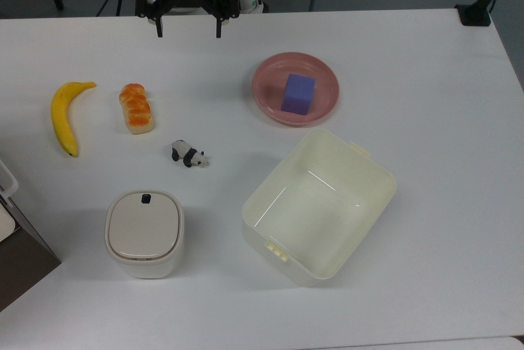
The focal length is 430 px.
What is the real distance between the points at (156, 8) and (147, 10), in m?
0.016
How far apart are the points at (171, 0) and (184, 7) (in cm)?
2.9
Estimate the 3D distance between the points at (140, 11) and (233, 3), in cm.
13.5
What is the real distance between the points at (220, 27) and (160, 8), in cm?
10.0
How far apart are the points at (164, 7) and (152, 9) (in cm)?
3.2
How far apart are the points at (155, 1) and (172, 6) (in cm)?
4.0
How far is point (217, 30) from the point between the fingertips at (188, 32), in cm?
4.9
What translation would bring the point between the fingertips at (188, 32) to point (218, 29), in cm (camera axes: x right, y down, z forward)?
4.8, 0.3, -2.0
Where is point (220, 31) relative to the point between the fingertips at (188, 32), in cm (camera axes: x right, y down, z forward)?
5.1, 0.2, -1.1
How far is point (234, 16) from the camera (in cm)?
63.8
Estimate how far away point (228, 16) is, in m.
0.647
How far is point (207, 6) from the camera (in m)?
0.616
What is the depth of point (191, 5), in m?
0.622
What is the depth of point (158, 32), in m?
0.674
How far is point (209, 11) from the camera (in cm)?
62.4
